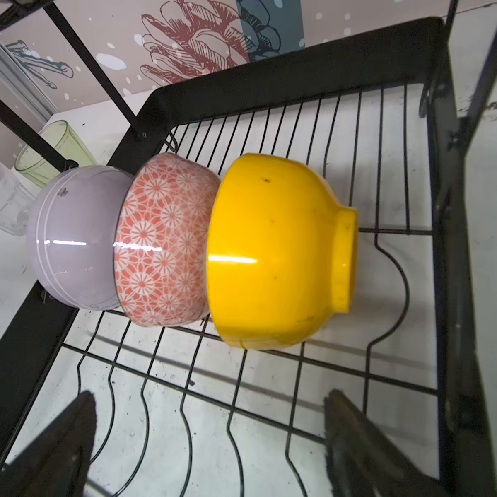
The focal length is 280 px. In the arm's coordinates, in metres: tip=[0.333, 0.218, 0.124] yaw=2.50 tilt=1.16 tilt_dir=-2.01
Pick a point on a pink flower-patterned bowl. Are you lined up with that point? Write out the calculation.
Pink flower-patterned bowl: pixel (166, 213)
Going straight down, the gripper lands at: (277, 432)
Gap right in the picture ≈ -0.023 m
Gap up in the picture ≈ 0.088 m
Picture right, in the arm's axes = (cos(yaw), sin(yaw)) = (cos(2.50), sin(2.50)) = (-0.801, 0.598)
Picture up, in the arm's axes = (-sin(yaw), cos(yaw)) = (-0.598, -0.801)
Move = gap right * picture right + gap up * picture up = -0.023 * (-0.801, 0.598) + 0.088 * (-0.598, -0.801) = (-0.034, -0.084) m
Goal = tip + move = (0.333, 0.218) + (-0.034, -0.084) = (0.299, 0.134) m
Distance to move = sqrt((-0.034)^2 + (-0.084)^2) = 0.091 m
Lined up (within 0.02 m)? 0.091 >= 0.02, so no
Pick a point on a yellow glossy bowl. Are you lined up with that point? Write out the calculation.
Yellow glossy bowl: pixel (282, 245)
Going straight down, the gripper lands at: (277, 432)
Gap right in the picture ≈ 0.033 m
Gap up in the picture ≈ 0.057 m
Picture right, in the arm's axes = (cos(yaw), sin(yaw)) = (cos(2.50), sin(2.50)) = (-0.801, 0.598)
Picture up, in the arm's axes = (-sin(yaw), cos(yaw)) = (-0.598, -0.801)
Move = gap right * picture right + gap up * picture up = 0.033 * (-0.801, 0.598) + 0.057 * (-0.598, -0.801) = (-0.061, -0.026) m
Goal = tip + move = (0.333, 0.218) + (-0.061, -0.026) = (0.272, 0.192) m
Distance to move = sqrt((-0.061)^2 + (-0.026)^2) = 0.066 m
Lined up (within 0.02 m)? 0.066 >= 0.02, so no
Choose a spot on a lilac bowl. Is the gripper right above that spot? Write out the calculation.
Lilac bowl: pixel (75, 211)
Going straight down, the gripper lands at: (277, 432)
Gap right in the picture ≈ -0.095 m
Gap up in the picture ≈ 0.114 m
Picture right, in the arm's axes = (cos(yaw), sin(yaw)) = (cos(2.50), sin(2.50)) = (-0.801, 0.598)
Picture up, in the arm's axes = (-sin(yaw), cos(yaw)) = (-0.598, -0.801)
Move = gap right * picture right + gap up * picture up = -0.095 * (-0.801, 0.598) + 0.114 * (-0.598, -0.801) = (0.008, -0.148) m
Goal = tip + move = (0.333, 0.218) + (0.008, -0.148) = (0.341, 0.070) m
Distance to move = sqrt(0.008^2 + (-0.148)^2) = 0.148 m
Lined up (within 0.02 m)? 0.148 >= 0.02, so no
